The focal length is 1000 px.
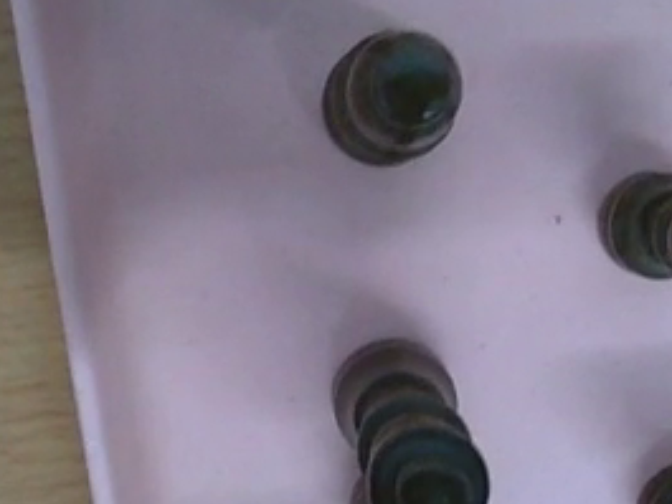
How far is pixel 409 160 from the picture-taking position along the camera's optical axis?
0.460 feet

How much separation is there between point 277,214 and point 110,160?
0.078 feet

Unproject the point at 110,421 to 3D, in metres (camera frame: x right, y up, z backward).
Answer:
(-0.030, -0.023, -0.134)

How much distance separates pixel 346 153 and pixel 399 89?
0.127 ft

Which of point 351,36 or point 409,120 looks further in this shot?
point 351,36

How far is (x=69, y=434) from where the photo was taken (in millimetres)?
146

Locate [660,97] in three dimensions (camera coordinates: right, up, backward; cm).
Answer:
(4.7, 2.2, -14.1)

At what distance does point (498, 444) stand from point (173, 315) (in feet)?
0.167

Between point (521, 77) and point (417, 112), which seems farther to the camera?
point (521, 77)

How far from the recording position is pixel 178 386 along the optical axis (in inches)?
5.62

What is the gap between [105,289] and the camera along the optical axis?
13.8 cm

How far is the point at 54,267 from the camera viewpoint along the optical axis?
0.426 feet

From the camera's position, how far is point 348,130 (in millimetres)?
134

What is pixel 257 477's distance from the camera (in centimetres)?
14.4

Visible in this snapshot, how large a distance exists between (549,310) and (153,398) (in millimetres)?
58

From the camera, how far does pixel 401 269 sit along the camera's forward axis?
142 mm

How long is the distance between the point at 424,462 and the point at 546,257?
0.054 m

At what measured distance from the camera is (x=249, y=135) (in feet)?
0.460

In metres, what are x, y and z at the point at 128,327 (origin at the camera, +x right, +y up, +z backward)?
(-0.029, -0.011, -0.140)

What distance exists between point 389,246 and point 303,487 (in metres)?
0.037
